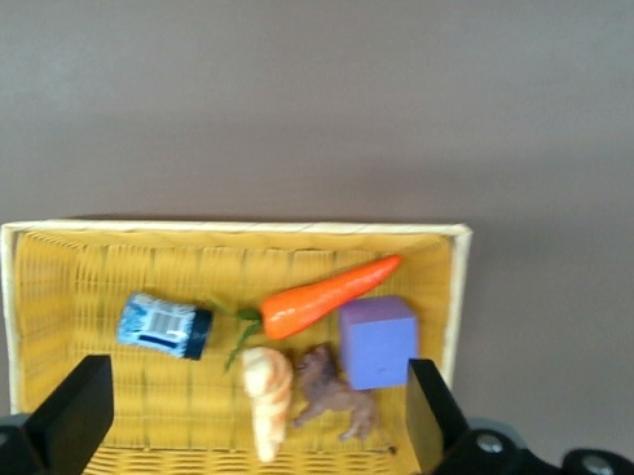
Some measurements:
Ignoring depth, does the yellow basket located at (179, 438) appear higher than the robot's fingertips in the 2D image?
No.
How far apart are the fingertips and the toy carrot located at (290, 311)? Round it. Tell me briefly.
My estimate: 12 in.
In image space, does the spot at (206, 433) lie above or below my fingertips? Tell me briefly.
In the picture, the spot at (206, 433) is below the fingertips.
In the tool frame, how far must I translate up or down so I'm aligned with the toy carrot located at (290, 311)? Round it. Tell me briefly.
You'd move 3 in down.
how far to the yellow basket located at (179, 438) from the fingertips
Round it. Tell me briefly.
I'd put it at 16 in.
